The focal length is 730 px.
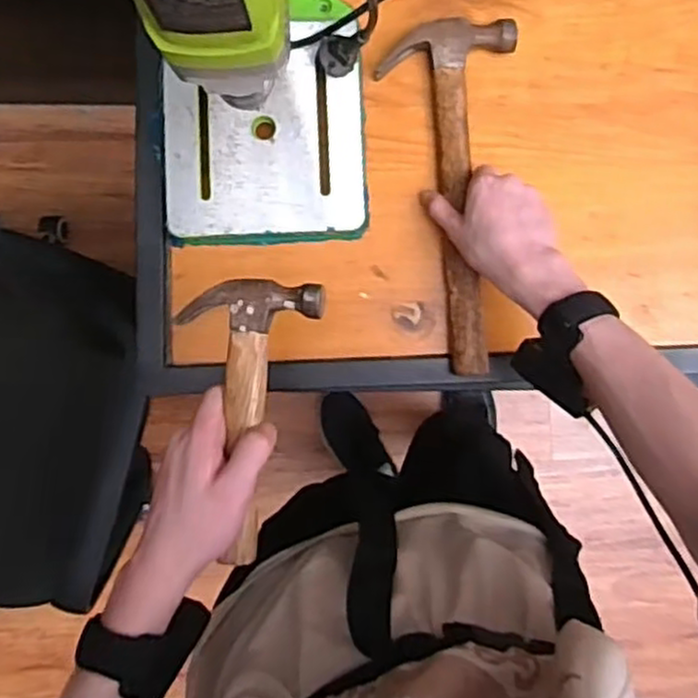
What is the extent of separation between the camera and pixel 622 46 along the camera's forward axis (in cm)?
63.8

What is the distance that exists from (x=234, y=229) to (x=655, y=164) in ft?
1.266

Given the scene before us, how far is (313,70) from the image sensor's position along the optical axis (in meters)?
0.611

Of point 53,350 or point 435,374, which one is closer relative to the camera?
point 435,374

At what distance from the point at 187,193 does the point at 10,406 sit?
1.485 feet

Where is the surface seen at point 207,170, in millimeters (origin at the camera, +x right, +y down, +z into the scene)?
(-121, -157, 621)

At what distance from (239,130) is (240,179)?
4.3 cm

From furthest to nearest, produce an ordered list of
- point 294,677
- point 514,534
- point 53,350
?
point 53,350
point 514,534
point 294,677

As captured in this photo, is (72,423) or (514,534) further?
(72,423)

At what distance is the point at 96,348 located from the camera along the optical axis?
3.079 feet

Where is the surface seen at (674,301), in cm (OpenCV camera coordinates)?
(29.6, -4.7, 64.8)

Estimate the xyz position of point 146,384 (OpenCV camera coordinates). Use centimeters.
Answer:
(-17.5, 2.6, 65.6)

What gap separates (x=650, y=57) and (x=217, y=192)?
41.2cm

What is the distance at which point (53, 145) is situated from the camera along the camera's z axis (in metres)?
1.433

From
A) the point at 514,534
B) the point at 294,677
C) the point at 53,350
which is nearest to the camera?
the point at 294,677

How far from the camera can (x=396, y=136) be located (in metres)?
0.656

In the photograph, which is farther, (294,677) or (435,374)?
(435,374)

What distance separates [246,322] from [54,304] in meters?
0.503

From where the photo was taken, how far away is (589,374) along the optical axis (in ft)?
1.623

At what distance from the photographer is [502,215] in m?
0.566

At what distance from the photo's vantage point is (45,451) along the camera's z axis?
947 mm

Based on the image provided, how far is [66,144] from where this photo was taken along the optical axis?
4.693ft
